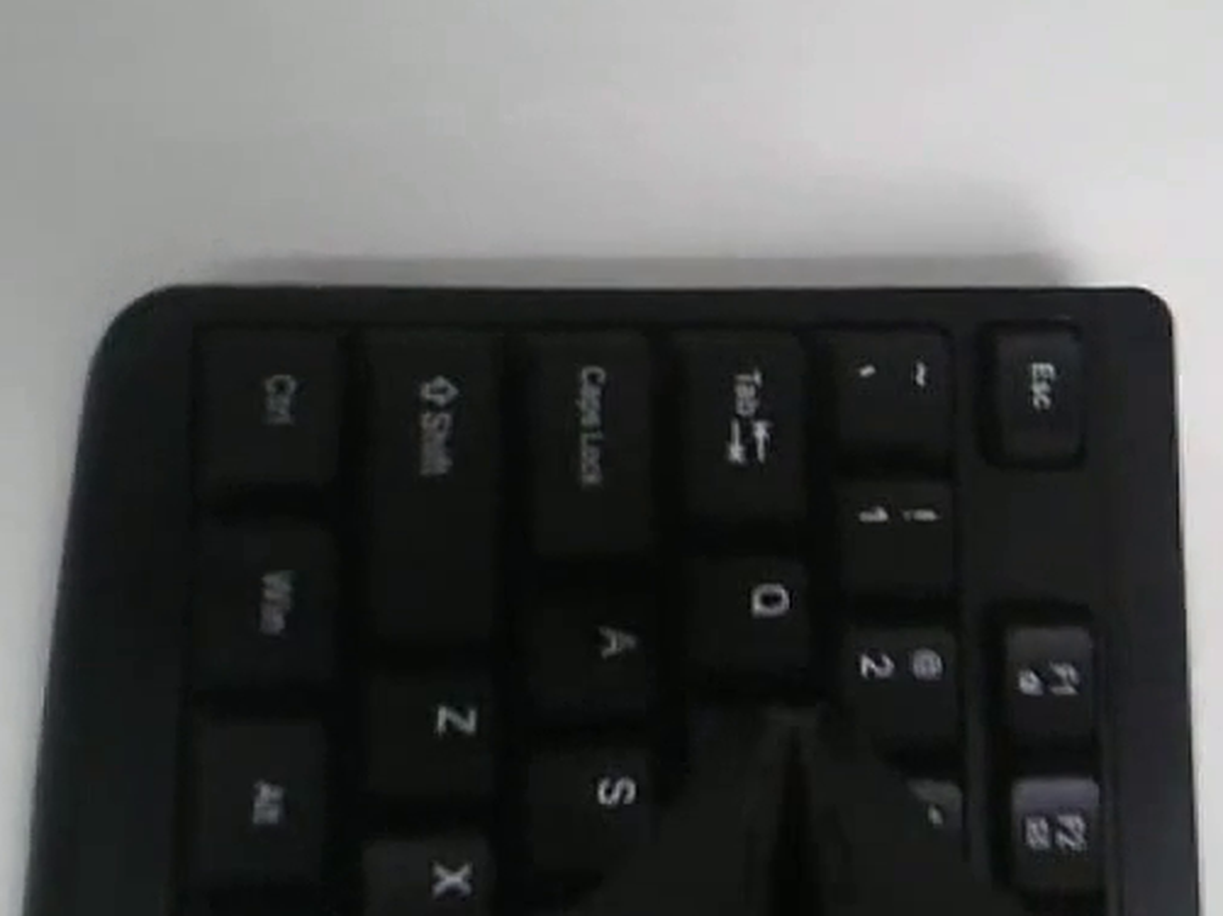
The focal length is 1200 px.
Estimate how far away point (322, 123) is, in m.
0.169
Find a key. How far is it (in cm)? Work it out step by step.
Location: (590, 381)
Edges: (590, 334), (590, 554)
Size in pixels = 554 - 334 = 220 px
Real size: about 2.8 cm
Depth = focal length * real size / size in pixels = 1200 * 2.8 / 220 = 15.3 cm
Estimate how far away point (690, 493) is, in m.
0.149
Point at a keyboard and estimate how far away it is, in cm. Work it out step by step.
Location: (427, 563)
Edges: (45, 721), (1187, 721)
Size in pixels = 1187 - 45 = 1142 px
Real size: about 14.1 cm
Depth = focal length * real size / size in pixels = 1200 * 14.1 / 1142 = 14.8 cm
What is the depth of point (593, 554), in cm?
14.8
